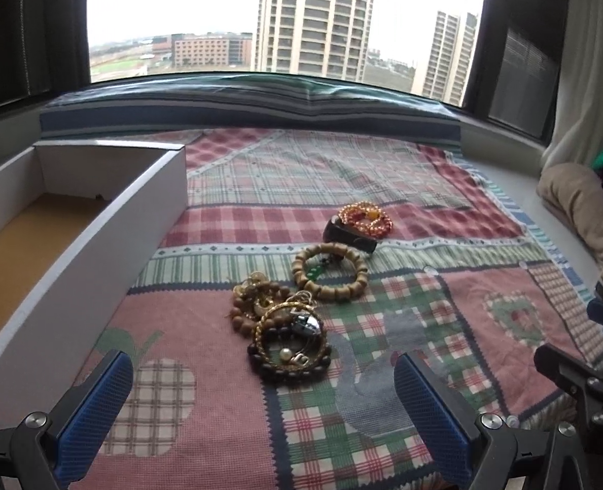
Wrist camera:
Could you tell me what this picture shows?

Several beaded bracelets and other small jewellery lie on a patchwork cloth beside an open white box, with blue-and-black gripper fingers in the foreground and tall buildings outside a window.

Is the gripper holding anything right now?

No, nothing

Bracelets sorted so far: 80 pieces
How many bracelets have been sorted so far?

80 pieces

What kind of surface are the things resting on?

They are on a colourful patchwork cloth spread out by a window.

Tell me the distance from the camera to the patchwork quilt at (183,416). Answer in millimeters. Answer in JSON.

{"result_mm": 204}

Please estimate how far the surface at (396,92) lies from the patchwork quilt at (183,416). Answer in millimeters. Answer in JSON.

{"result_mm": 938}

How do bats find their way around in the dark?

Many bats use echolocation, making high-pitched sounds and listening for the echoes.

